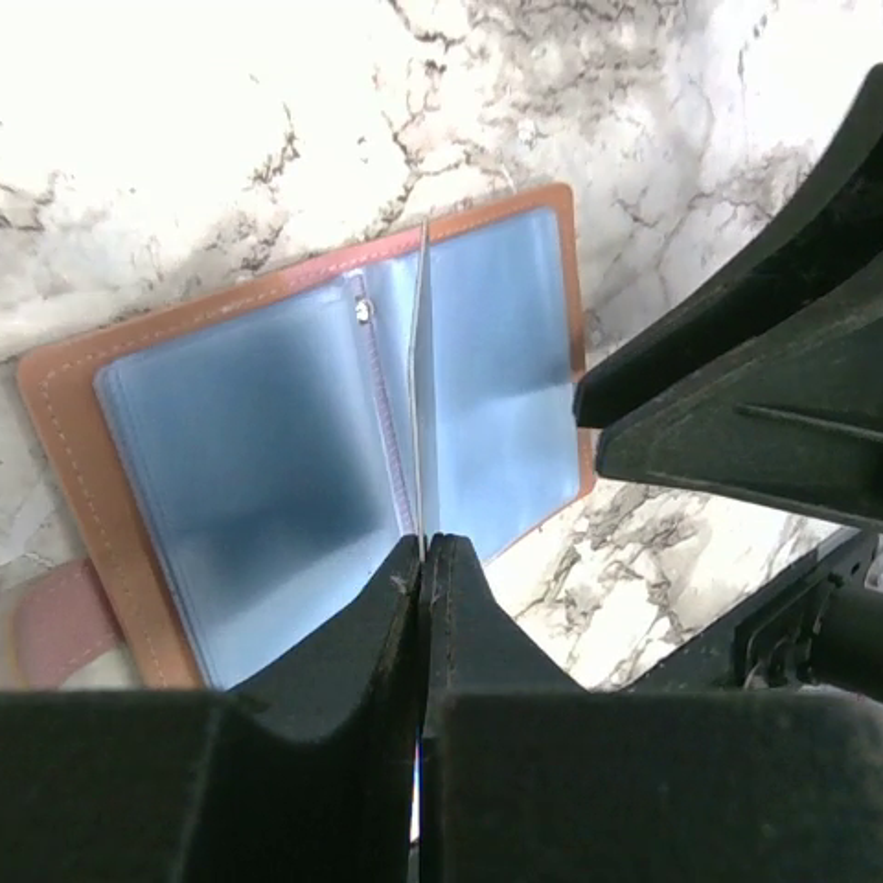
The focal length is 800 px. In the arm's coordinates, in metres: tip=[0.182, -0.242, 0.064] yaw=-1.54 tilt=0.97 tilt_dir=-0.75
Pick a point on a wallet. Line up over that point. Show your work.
Wallet: at (321, 412)
Where the gripper would land: (281, 496)
Offset right in the picture ~ 0.013 m
Offset up in the picture ~ 0.018 m
Picture right, in the arm's axes = (cos(yaw), sin(yaw)) = (cos(-1.54), sin(-1.54)) = (0.031, -1.000)
Picture up, in the arm's axes = (-sin(yaw), cos(yaw)) = (1.000, 0.031)
Move = offset right * picture right + offset up * picture up = 0.013 * (0.031, -1.000) + 0.018 * (1.000, 0.031) = (0.018, -0.012) m
Goal = tip + move = (0.182, -0.242) + (0.018, -0.012) = (0.200, -0.254) m
Distance to move = sqrt(0.018**2 + (-0.012)**2) = 0.022 m
Lined up before the move (within 0.02 m)? 0.022 >= 0.02, so no
